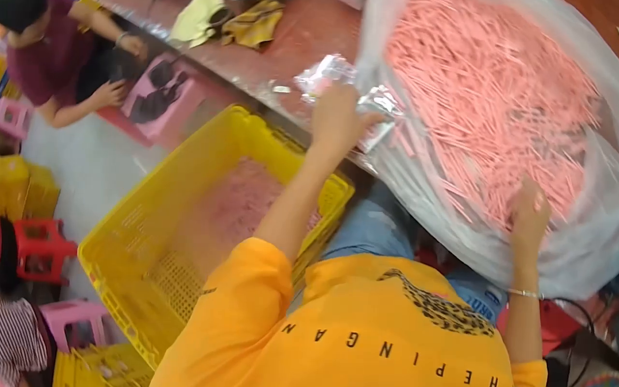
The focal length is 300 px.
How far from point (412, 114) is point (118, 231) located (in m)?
0.712

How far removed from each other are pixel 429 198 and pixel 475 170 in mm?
93

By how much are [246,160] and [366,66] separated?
51.4cm

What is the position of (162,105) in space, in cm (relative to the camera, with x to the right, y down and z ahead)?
(-49.7, -28.5, 87.8)

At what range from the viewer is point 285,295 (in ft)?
1.268

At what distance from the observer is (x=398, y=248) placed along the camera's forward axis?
1.914 ft

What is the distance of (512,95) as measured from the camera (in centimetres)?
41.4

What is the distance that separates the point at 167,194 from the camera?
2.503 ft

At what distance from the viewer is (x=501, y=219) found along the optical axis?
399 mm

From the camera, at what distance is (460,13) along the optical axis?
0.392m

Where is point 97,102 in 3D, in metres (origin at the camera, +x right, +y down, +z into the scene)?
(-0.796, -0.316, 0.853)

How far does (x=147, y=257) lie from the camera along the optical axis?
2.685 ft

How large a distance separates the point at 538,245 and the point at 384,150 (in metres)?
0.291

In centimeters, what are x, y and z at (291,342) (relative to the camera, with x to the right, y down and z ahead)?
(-1.7, 12.7, 22.9)

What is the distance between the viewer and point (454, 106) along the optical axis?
44.3 cm

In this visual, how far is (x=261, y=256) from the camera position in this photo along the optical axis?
1.223ft

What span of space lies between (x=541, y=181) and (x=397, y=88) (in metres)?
0.305
